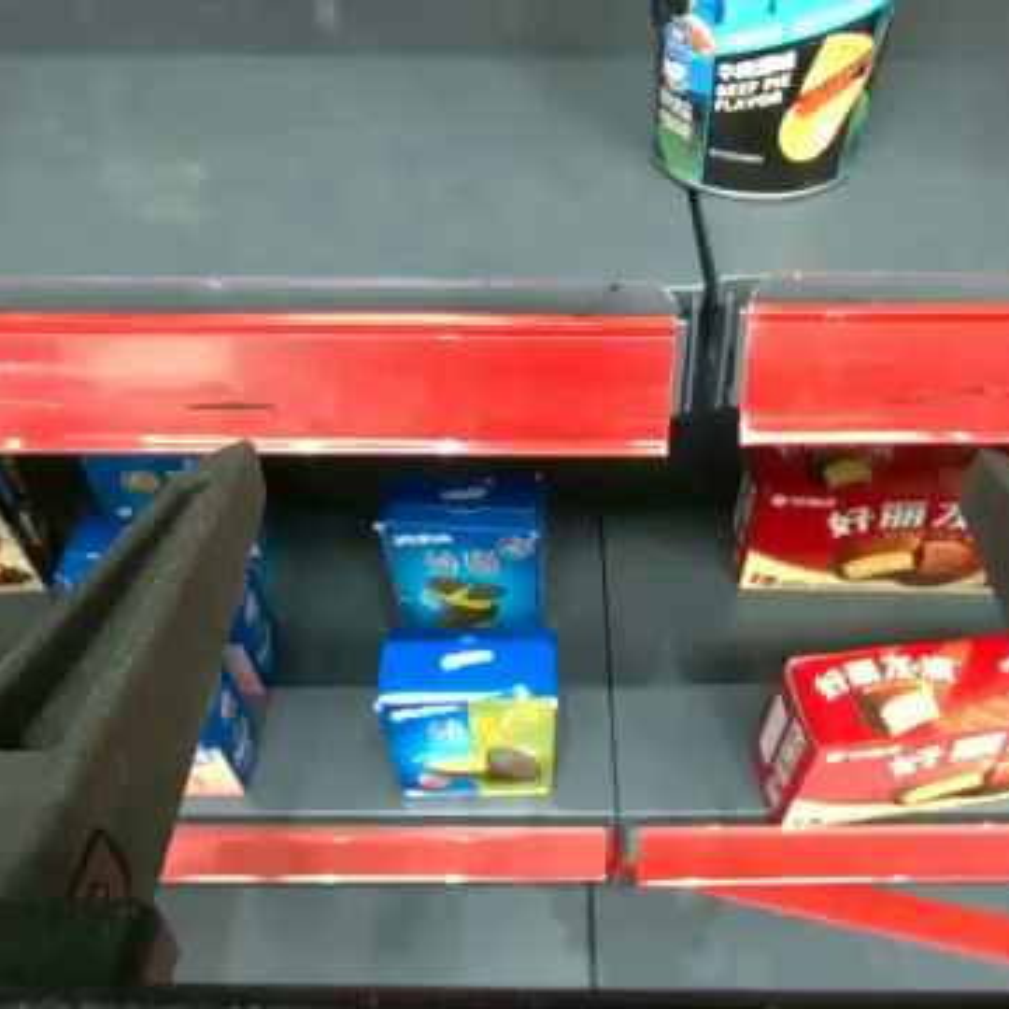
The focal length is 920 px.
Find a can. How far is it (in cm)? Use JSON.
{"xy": [766, 60], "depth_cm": 25.5}
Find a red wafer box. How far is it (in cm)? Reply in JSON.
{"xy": [903, 724], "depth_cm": 51.6}
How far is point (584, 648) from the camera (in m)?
0.672
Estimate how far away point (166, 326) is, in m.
0.255
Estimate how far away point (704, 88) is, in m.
0.265
